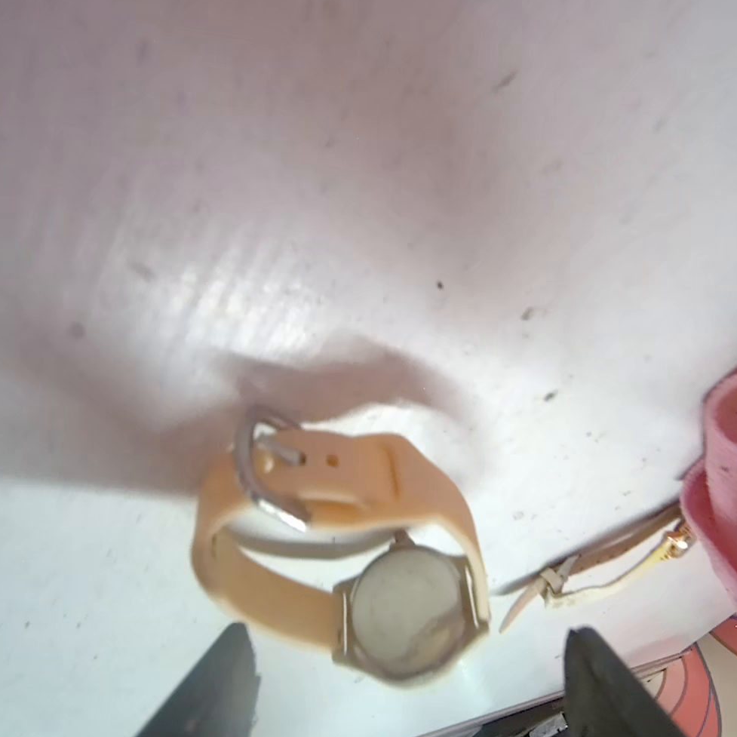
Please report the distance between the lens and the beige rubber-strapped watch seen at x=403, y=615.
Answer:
11.8 cm
